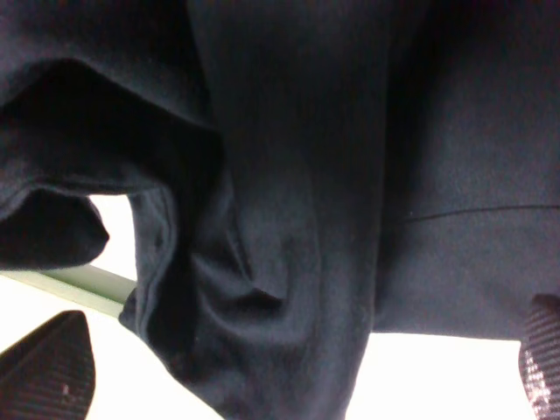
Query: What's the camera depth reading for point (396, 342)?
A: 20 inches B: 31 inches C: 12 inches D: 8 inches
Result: D
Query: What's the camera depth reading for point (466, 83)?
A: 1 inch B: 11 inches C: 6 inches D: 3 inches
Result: C
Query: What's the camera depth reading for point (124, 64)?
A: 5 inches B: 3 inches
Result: A
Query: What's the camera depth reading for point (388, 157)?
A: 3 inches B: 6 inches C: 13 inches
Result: B
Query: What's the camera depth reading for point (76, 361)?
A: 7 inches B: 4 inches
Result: B
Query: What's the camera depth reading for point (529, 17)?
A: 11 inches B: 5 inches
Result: B
